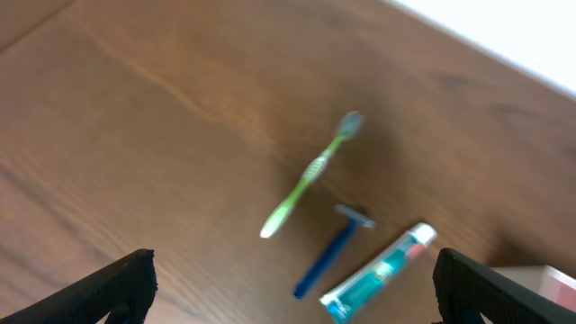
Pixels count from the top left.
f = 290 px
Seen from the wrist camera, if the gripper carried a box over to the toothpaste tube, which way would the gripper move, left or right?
right
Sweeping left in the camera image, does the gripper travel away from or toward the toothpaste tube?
away from
